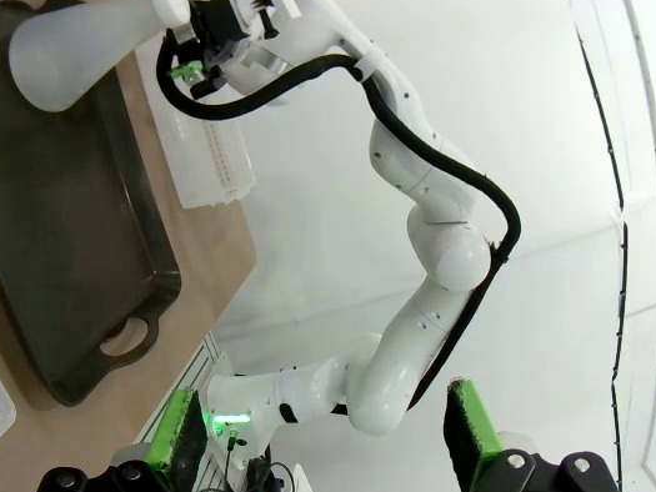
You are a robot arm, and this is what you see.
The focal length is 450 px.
depth from camera for the surface at (646, 418)
In centimeters, please. 183 centimetres
Along the viewing direction, how far away is the surface at (64, 176), in centimeters? 40 centimetres
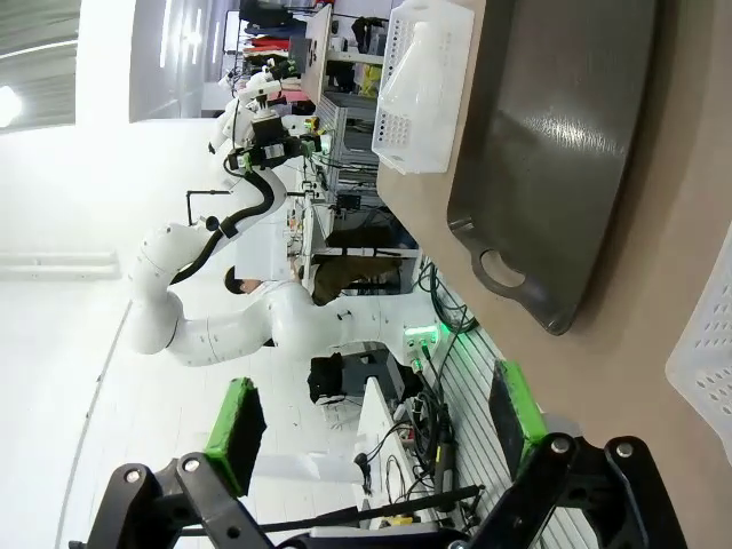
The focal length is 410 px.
depth from camera for the surface at (516, 56)
In centimeters, please. 43 centimetres
Along the viewing direction, how far away is the surface at (65, 205), in centimeters? 386 centimetres
